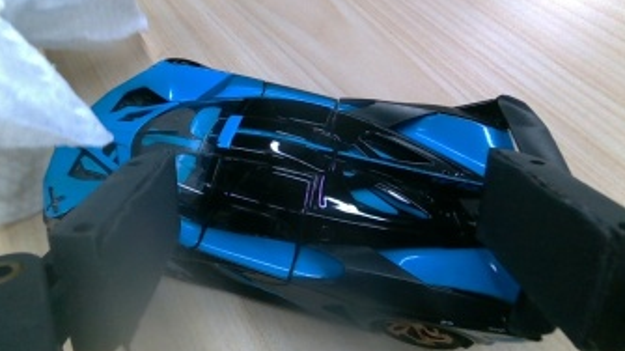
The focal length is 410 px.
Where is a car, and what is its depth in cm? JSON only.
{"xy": [329, 185], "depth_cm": 10.1}
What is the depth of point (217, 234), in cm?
10.3
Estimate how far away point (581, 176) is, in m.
0.142
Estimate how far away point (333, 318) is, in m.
0.106
